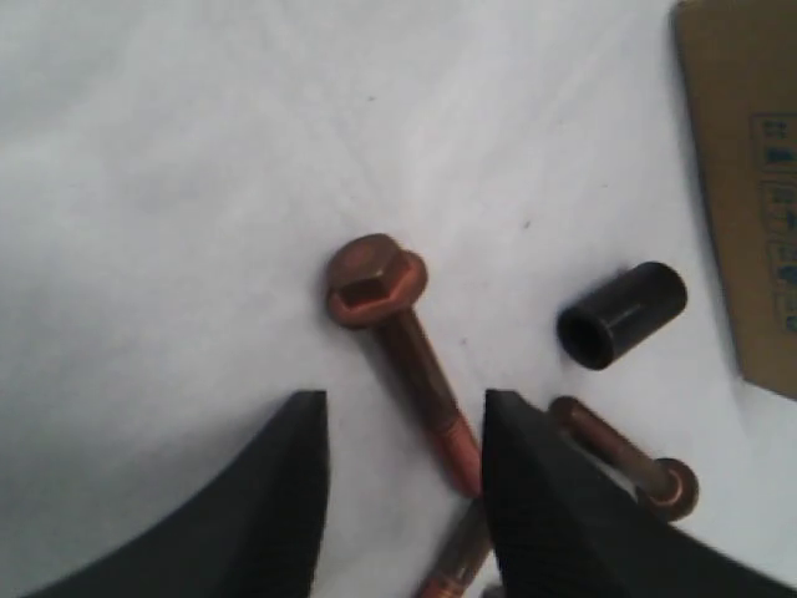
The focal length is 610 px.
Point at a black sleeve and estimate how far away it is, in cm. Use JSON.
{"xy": [622, 314], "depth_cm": 14.5}
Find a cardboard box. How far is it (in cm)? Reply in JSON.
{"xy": [747, 187], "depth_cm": 16.2}
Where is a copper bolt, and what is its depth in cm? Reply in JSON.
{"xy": [396, 307], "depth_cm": 10.4}
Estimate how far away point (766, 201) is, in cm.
16.0
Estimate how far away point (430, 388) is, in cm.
11.6
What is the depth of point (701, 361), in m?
0.193
